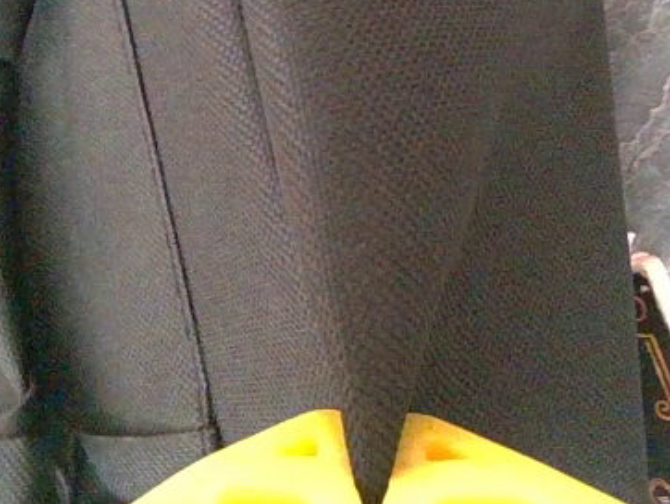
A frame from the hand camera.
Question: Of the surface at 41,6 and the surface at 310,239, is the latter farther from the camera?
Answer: No

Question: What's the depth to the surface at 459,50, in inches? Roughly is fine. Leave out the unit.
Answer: 4

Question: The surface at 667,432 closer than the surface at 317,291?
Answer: No

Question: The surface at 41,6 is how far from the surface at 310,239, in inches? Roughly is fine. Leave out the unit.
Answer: 4

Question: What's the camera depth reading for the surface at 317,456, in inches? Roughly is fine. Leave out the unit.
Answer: 3

